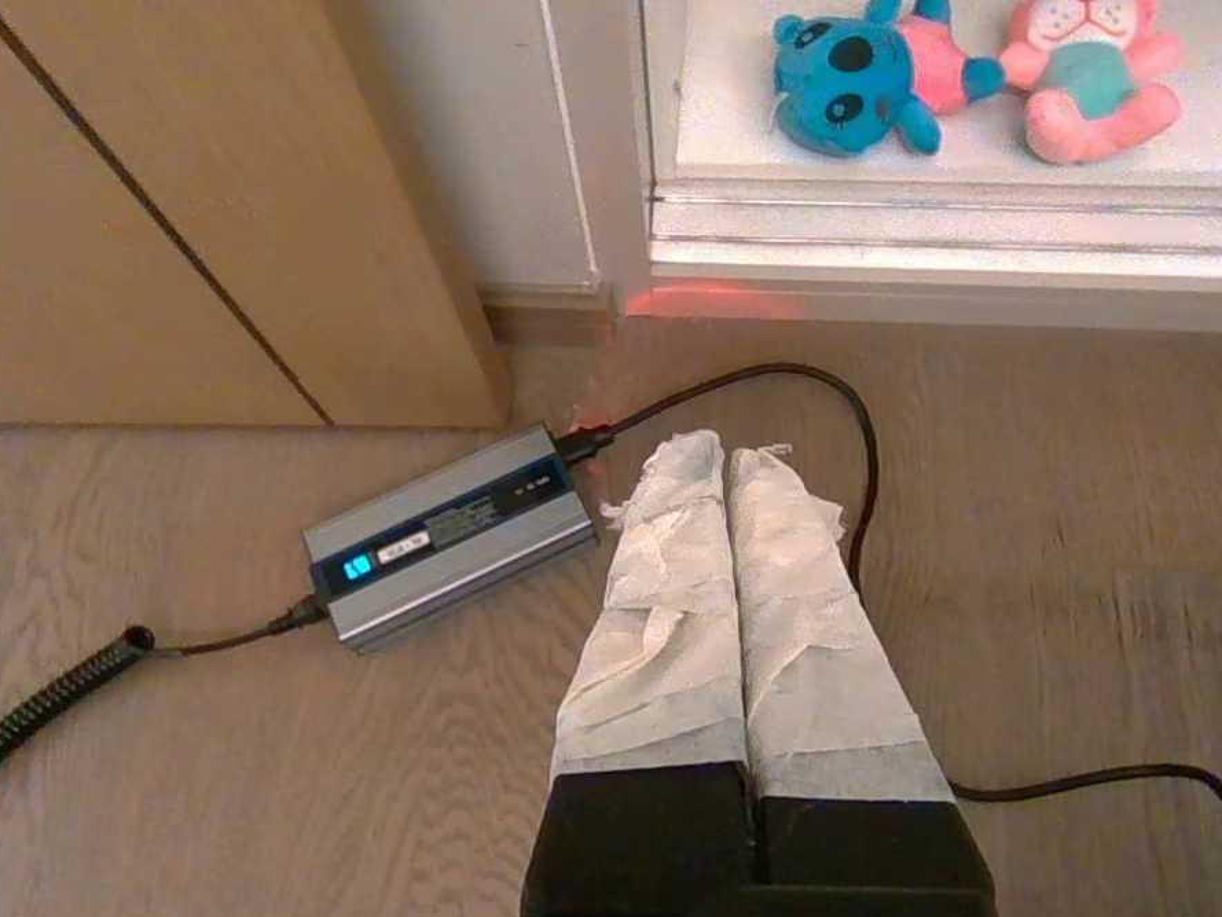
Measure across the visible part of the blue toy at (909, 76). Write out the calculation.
Physical size ≈ 20.0 cm
Edge pixels: (774, 79), (1004, 75)
Size in the image = √((1004 − 774)² + (79 − 75)²) = 230 px
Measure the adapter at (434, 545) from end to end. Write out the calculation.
Physical size ≈ 22.5 cm
Edge pixels: (323, 599), (571, 480)
Size in the image = √((571 − 323)² + (599 − 480)²) = 275 px
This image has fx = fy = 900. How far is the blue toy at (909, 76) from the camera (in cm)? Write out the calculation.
Depth = focal length × physical size / size in the image = 900 × 20.0 / 230 = 78.3 cm
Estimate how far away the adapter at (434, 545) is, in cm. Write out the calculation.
Depth = focal length × physical size / size in the image = 900 × 22.5 / 275 = 73.6 cm
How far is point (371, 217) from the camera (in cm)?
55.5
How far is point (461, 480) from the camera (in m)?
0.768
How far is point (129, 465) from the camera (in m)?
0.855
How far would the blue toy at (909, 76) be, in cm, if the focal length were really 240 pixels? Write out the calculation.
Depth = focal length × physical size / size in the image = 240 × 20.0 / 230 = 20.9 cm
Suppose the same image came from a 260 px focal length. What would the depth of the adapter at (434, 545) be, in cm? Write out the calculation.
Depth = focal length × physical size / size in the image = 260 × 22.5 / 275 = 21.3 cm
